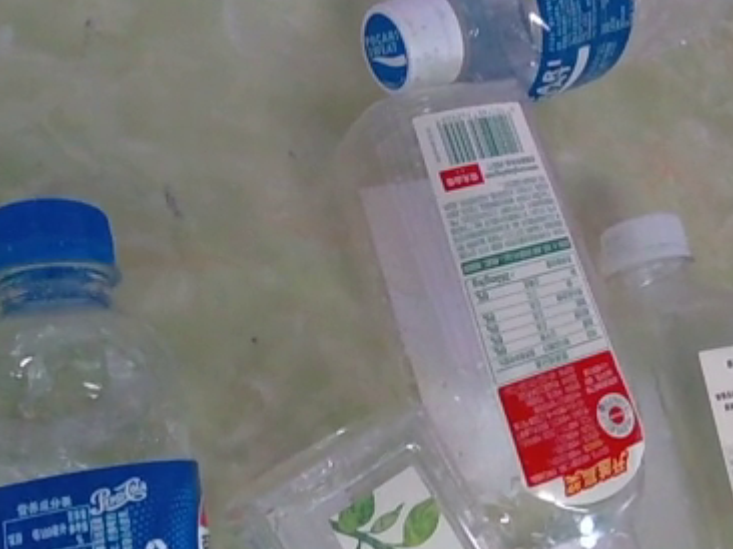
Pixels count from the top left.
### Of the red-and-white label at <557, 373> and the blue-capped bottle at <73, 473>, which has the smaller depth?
blue-capped bottle

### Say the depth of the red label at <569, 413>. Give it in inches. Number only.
8.8

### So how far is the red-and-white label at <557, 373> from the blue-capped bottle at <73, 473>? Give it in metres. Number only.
0.126

